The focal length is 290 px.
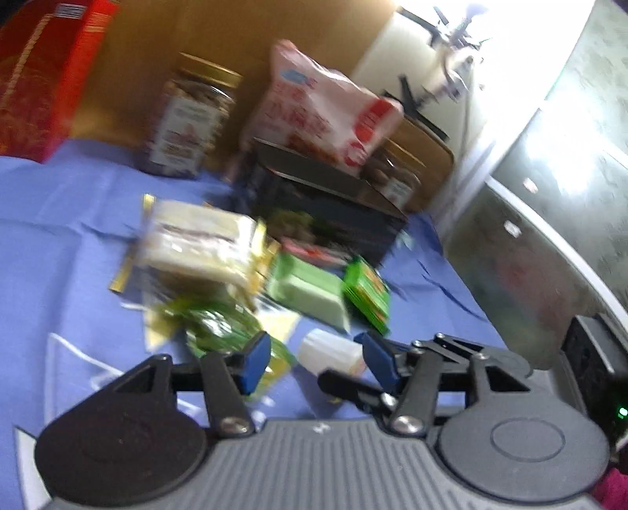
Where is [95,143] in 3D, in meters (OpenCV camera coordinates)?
(-0.302, -0.168, 0.276)

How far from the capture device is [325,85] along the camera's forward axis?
0.36 metres

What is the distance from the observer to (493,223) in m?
0.61

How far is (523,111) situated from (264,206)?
716 mm

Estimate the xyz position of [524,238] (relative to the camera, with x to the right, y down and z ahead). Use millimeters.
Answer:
(463, -71, 551)

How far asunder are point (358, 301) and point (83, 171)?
32.8 centimetres

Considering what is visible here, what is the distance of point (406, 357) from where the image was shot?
4.12 inches

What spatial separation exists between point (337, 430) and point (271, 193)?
0.786 ft

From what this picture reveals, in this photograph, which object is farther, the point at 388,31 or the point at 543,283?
the point at 543,283

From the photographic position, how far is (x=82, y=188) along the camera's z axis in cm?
20.6

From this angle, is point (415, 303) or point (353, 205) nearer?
point (353, 205)

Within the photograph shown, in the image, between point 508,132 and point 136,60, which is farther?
point 508,132

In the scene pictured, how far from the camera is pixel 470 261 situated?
25.81 inches

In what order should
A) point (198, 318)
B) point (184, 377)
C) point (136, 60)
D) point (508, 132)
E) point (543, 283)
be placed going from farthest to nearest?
point (508, 132) > point (543, 283) > point (136, 60) > point (198, 318) > point (184, 377)

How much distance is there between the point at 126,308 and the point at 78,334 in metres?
0.04

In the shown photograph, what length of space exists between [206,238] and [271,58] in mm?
327

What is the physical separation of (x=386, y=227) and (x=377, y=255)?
0.144 ft

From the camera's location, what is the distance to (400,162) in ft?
1.54

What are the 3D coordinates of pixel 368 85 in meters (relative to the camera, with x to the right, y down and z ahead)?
(0.084, -0.330, 0.445)

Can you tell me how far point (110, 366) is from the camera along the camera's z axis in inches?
4.91

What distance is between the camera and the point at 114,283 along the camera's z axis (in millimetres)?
165

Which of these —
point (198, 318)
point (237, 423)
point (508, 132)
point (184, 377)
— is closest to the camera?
point (237, 423)

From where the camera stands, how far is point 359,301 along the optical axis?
0.924 ft
